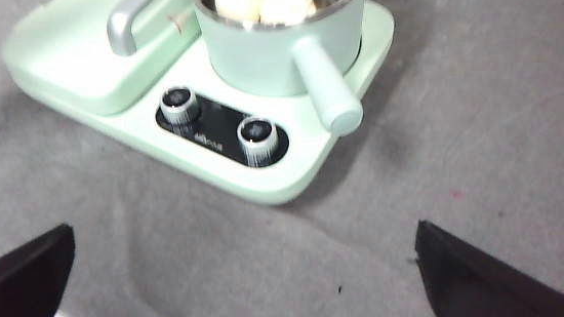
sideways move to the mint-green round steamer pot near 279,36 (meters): right: 0.028
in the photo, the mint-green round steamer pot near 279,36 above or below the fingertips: above
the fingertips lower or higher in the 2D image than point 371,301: higher
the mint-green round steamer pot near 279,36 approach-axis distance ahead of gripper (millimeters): 265
